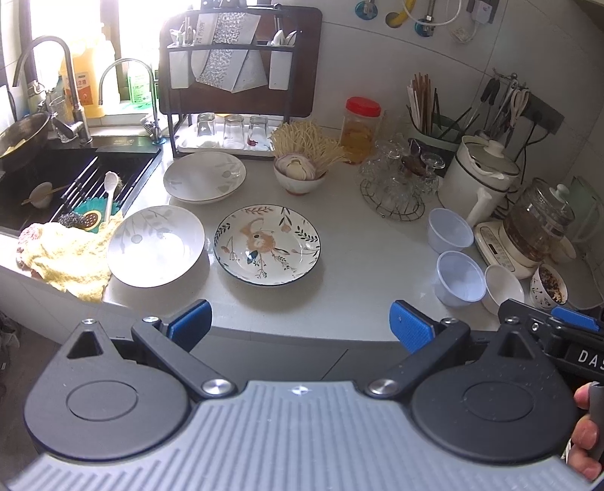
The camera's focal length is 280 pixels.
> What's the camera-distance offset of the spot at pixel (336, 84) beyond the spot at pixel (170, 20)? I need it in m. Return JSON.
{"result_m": 0.251}
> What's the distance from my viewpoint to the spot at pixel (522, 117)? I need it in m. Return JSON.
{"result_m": 0.654}
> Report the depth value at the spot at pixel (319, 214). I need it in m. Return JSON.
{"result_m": 0.589}
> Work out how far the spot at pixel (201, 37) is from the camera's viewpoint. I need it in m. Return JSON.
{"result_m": 0.449}
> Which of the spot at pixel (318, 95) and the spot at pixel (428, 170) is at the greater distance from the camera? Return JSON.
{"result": "spot at pixel (318, 95)"}
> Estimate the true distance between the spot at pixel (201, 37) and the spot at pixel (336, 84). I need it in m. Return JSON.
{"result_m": 0.377}
